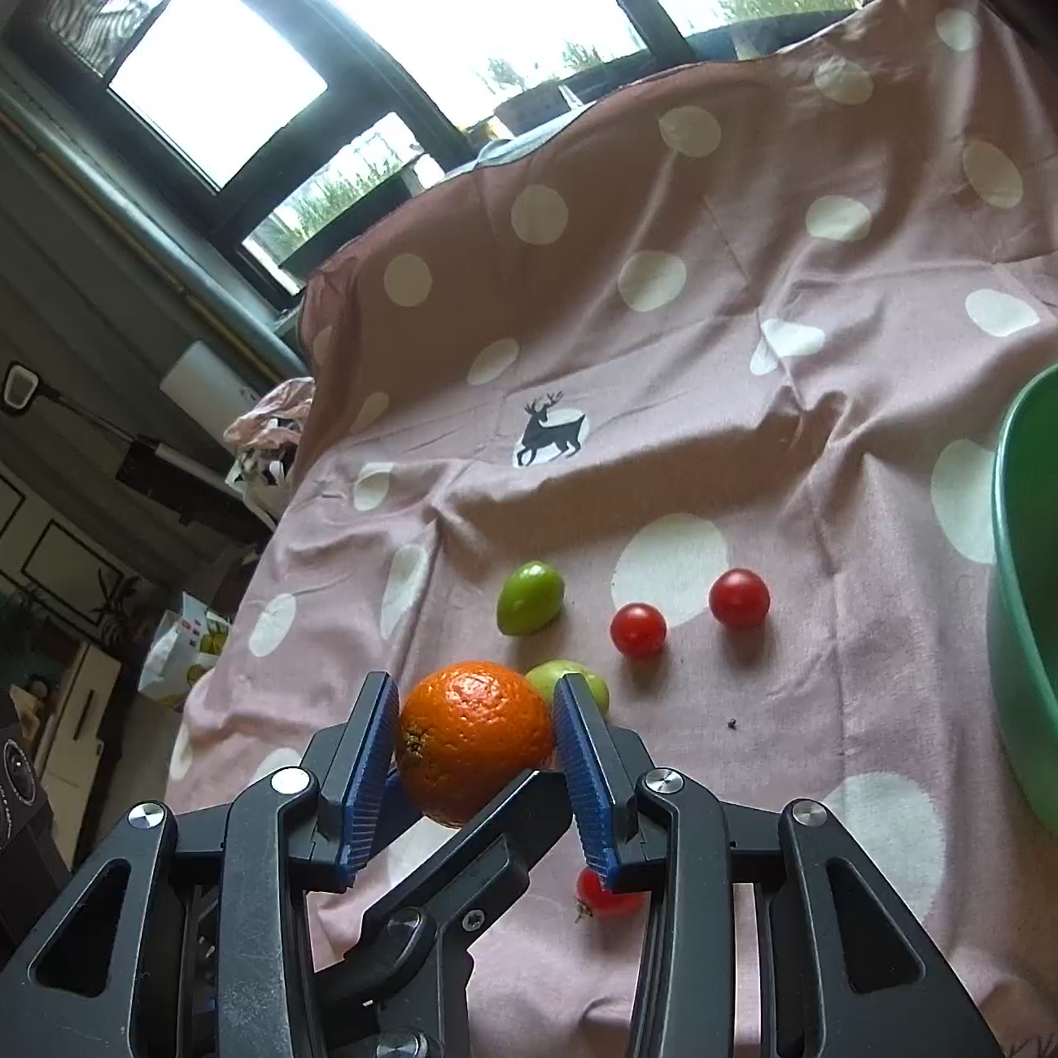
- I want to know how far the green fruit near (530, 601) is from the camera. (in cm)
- 27.4cm
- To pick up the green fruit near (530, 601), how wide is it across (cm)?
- 4.6cm
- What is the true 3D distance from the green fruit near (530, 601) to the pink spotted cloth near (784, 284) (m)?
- 0.320m
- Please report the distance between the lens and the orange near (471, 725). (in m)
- 0.110m
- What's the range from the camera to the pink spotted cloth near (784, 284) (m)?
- 0.297m
